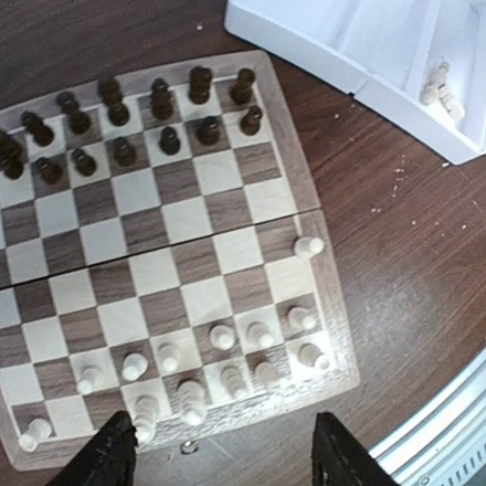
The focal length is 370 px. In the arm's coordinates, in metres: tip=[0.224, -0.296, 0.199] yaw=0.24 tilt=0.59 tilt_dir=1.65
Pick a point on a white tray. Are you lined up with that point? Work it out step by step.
White tray: at (367, 25)
Spot straight below the gripper: (201, 350)
Error right in the picture ≈ 0.168 m
Error up in the picture ≈ 0.310 m
Picture right, in the arm's axes = (cos(yaw), sin(yaw)) = (cos(0.24), sin(0.24)) = (0.971, 0.238)
Picture up, in the arm's axes = (-sin(yaw), cos(yaw)) = (-0.238, 0.971)
Move = error right * picture right + error up * picture up = 0.168 * (0.971, 0.238) + 0.310 * (-0.238, 0.971) = (0.089, 0.341) m
Target = tip + move = (0.224, -0.296) + (0.089, 0.341) = (0.313, 0.045) m
Distance to move = sqrt(0.089^2 + 0.341^2) = 0.352 m
Lined up (within 0.02 m)? 0.352 >= 0.02, so no
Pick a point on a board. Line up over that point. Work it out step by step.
Board: at (84, 272)
Spot straight below the gripper: (201, 350)
Error right in the picture ≈ -0.084 m
Error up in the picture ≈ 0.053 m
Picture right, in the arm's axes = (cos(yaw), sin(yaw)) = (cos(0.24), sin(0.24)) = (0.971, 0.238)
Picture up, in the arm's axes = (-sin(yaw), cos(yaw)) = (-0.238, 0.971)
Move = error right * picture right + error up * picture up = -0.084 * (0.971, 0.238) + 0.053 * (-0.238, 0.971) = (-0.094, 0.031) m
Target = tip + move = (0.224, -0.296) + (-0.094, 0.031) = (0.130, -0.265) m
Distance to move = sqrt((-0.094)^2 + 0.031^2) = 0.099 m
Lined up before the move (within 0.02 m)? 0.099 >= 0.02, so no
